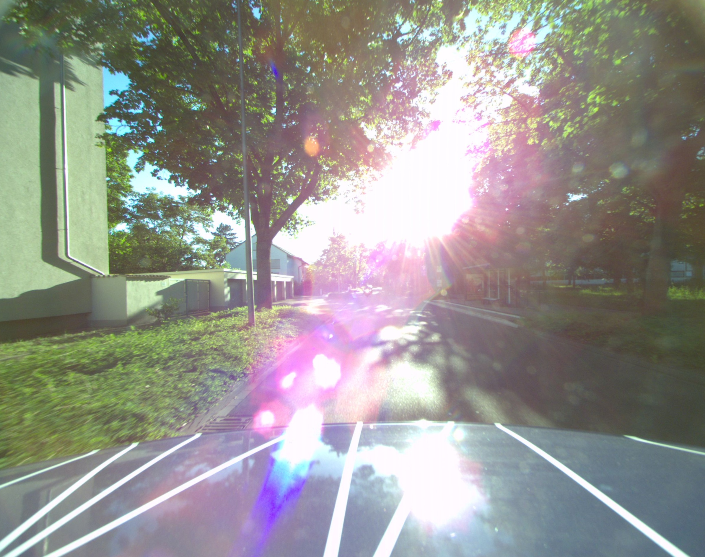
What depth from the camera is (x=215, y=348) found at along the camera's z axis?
463 centimetres

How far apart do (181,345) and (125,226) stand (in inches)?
872

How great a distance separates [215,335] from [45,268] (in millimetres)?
7760

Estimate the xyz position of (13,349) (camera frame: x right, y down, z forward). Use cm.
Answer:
(-906, 192, 744)

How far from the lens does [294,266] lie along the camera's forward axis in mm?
45655

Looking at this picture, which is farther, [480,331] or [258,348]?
[480,331]

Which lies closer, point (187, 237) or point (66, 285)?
point (66, 285)

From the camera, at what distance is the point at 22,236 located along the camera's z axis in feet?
27.7

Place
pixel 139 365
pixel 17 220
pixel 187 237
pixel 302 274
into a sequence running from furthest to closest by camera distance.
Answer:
pixel 302 274 > pixel 187 237 > pixel 17 220 > pixel 139 365

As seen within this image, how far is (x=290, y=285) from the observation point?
30.0 metres

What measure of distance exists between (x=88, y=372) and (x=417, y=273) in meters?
44.5

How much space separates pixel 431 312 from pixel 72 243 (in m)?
17.0

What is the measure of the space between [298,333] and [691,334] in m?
9.05

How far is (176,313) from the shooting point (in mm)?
10902

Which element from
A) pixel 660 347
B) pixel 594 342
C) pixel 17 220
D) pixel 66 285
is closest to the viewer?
pixel 660 347

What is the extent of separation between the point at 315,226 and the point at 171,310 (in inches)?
268

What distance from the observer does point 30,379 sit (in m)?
3.10

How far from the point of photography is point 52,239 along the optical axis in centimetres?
925

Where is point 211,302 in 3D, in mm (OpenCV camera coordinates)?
(-8170, 1445, 15883)

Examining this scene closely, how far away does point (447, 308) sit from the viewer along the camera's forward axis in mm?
17745

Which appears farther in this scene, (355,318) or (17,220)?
(355,318)

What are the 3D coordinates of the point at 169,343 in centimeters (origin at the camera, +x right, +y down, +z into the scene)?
(-347, 125, 518)

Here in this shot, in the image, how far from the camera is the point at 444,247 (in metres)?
26.1
